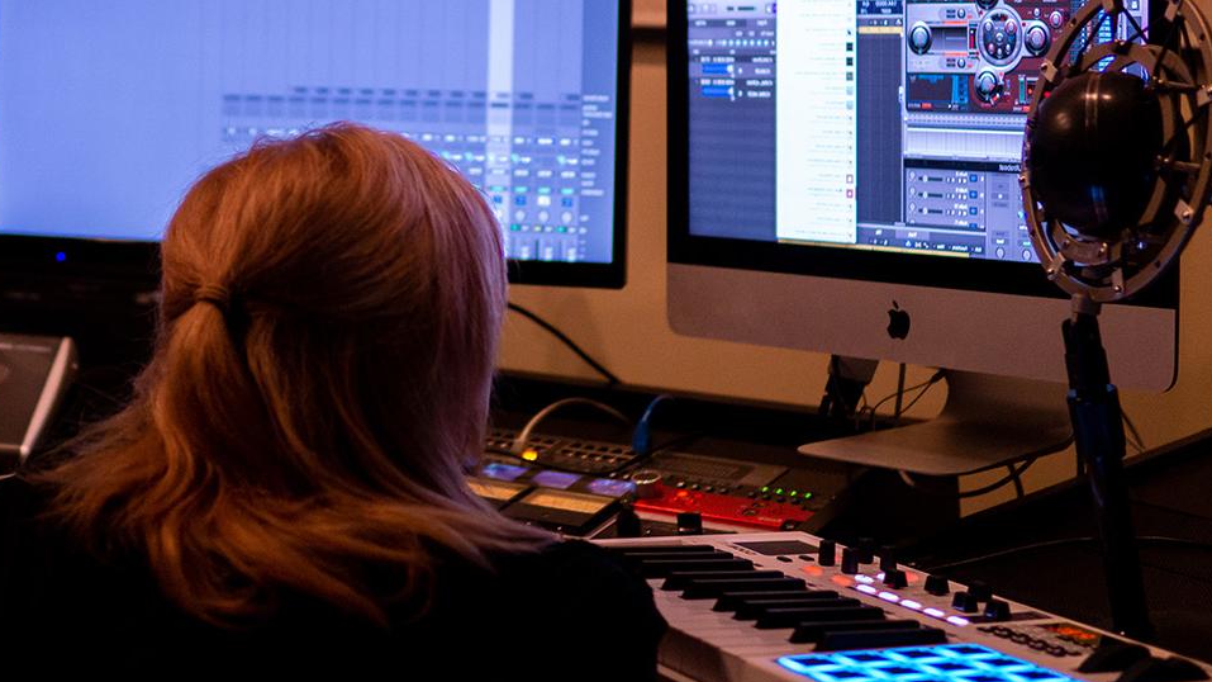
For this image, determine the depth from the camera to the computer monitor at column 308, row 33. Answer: 2.44m.
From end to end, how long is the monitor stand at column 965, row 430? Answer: 0.22m.
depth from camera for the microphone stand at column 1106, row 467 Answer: 1.73m.
